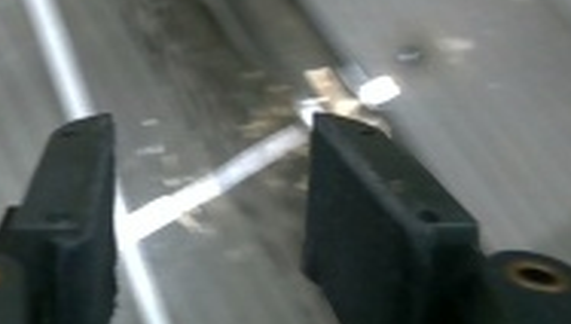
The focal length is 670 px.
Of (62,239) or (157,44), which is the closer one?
(62,239)

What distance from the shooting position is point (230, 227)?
22.1 cm

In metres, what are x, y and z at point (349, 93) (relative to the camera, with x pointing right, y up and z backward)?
(0.015, 0.017, -0.167)

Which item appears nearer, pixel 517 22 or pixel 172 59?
pixel 172 59

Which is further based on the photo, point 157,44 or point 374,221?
point 157,44

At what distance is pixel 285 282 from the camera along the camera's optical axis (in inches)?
8.68

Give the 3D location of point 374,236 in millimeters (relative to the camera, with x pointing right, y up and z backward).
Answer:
(11, -9, -87)

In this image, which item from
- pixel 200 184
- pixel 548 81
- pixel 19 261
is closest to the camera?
pixel 19 261

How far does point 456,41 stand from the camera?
274mm

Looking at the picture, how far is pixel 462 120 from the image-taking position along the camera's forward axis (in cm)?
26.2

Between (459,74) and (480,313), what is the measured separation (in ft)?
0.679

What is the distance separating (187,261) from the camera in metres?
0.213

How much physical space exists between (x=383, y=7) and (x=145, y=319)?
15.2 cm

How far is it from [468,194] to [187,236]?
102 mm

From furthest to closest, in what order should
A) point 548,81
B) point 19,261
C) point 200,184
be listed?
point 548,81, point 200,184, point 19,261

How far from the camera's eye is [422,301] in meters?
0.079

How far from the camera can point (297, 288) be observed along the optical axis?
0.725ft

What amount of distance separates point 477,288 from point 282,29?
10.8 centimetres

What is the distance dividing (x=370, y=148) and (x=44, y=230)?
47 millimetres

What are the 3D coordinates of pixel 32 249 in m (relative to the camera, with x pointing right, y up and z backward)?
(-0.029, -0.010, -0.073)

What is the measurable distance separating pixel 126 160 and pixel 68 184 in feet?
0.449

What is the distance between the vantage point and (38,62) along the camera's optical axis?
220 millimetres

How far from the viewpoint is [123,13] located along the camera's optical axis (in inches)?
9.25
